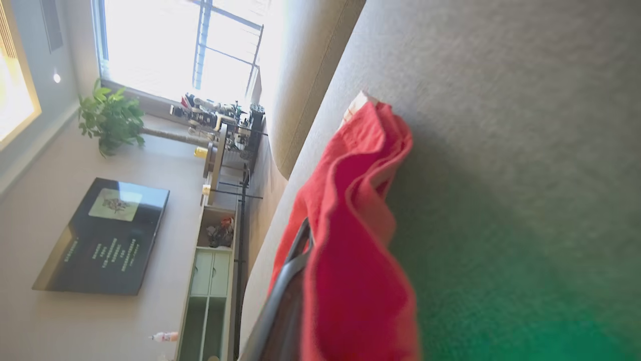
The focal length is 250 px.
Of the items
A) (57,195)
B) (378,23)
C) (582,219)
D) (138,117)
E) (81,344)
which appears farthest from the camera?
(138,117)

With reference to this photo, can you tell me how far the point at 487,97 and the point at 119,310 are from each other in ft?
8.563

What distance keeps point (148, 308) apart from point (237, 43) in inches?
109.54

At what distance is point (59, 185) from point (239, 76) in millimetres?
2141

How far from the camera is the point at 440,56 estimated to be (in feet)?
0.385

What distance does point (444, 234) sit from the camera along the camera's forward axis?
0.331 ft

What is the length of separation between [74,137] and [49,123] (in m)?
0.257

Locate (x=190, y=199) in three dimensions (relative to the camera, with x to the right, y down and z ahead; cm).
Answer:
(-138.2, 21.2, 262.4)

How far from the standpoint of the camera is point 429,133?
11.6 cm

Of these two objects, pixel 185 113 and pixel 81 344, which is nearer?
pixel 81 344

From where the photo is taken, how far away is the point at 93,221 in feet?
6.843

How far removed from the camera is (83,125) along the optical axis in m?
2.558

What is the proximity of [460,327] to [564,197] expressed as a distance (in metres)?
0.056

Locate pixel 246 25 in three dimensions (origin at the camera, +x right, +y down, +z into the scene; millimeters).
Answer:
(-822, -1713, 2728)

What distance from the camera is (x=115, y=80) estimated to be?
9.583ft

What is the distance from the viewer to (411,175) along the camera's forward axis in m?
0.123

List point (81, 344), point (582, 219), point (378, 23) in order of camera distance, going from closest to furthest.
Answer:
point (582, 219)
point (378, 23)
point (81, 344)

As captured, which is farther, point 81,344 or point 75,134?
point 75,134

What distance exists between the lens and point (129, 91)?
2.963 meters

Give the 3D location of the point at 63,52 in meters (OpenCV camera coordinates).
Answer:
(-2.672, -1.319, 2.435)

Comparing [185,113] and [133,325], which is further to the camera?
[185,113]

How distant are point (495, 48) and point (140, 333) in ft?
8.411

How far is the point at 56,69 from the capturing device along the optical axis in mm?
2395
